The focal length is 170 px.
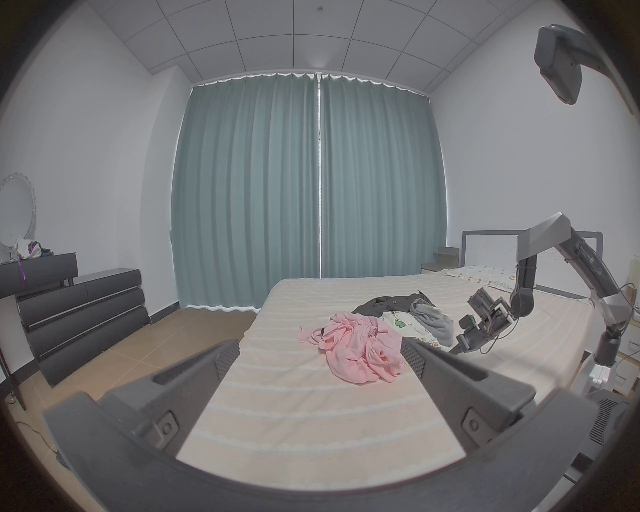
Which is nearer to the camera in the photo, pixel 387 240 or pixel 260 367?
pixel 260 367

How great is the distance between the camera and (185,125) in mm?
1454

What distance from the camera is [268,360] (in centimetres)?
45.2

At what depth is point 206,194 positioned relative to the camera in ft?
5.21

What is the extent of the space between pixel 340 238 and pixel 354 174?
2.296 ft

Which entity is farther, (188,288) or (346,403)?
(188,288)

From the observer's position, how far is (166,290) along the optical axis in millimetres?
1511

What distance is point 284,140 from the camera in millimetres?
1600

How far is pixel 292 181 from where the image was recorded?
64.96 inches

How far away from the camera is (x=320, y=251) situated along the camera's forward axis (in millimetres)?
1740

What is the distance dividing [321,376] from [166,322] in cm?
184.5

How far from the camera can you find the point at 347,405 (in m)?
0.29

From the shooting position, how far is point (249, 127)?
5.095 feet

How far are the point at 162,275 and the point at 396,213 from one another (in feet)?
8.70

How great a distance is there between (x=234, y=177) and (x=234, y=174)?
0.104ft

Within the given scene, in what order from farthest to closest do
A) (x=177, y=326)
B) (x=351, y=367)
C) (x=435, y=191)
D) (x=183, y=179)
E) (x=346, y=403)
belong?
(x=435, y=191), (x=183, y=179), (x=177, y=326), (x=351, y=367), (x=346, y=403)

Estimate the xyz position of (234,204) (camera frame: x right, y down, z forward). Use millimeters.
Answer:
(-868, -530, 1630)

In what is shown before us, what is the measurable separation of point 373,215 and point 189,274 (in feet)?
7.02

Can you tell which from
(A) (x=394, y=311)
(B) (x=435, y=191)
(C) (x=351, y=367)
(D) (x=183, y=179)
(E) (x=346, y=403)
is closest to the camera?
(E) (x=346, y=403)

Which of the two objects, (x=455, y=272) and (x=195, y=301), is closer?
(x=455, y=272)

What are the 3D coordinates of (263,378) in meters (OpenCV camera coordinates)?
(-0.142, 0.316, 0.375)

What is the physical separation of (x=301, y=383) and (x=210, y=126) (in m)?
2.47

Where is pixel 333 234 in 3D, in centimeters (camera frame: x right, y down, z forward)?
(14.7, -21.4, 173.6)
